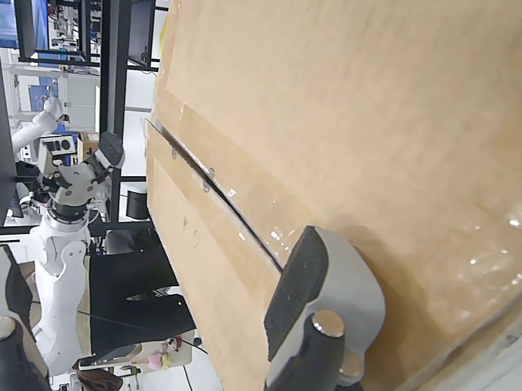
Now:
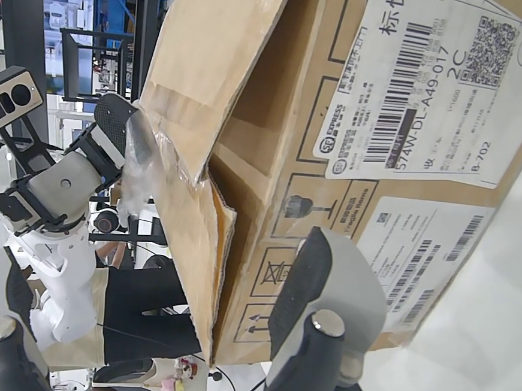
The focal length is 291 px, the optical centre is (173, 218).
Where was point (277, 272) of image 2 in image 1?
out of view
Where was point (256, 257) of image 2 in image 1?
out of view
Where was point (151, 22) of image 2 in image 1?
out of view
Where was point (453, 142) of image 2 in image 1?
out of view
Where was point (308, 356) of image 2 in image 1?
on the gripper
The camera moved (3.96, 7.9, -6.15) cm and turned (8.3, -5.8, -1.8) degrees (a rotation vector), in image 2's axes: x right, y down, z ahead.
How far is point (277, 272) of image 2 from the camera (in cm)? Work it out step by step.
In image 1: out of view, so can't triangulate
Estimated depth ≈ 15.6 cm
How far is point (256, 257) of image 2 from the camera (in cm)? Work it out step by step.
In image 1: out of view, so can't triangulate
Estimated depth ≈ 14.8 cm
